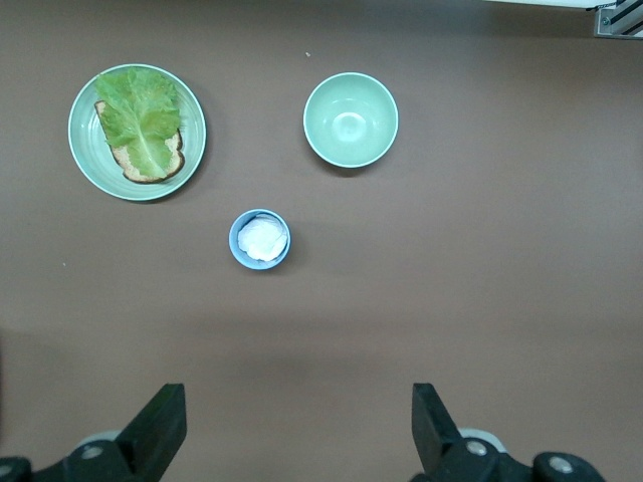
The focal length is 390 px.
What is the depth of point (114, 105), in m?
0.555
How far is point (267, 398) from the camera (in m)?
0.621
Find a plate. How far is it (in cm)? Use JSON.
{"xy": [90, 150], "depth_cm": 57.9}
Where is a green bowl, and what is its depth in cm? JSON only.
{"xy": [352, 109], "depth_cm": 59.2}
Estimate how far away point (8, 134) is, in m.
0.589
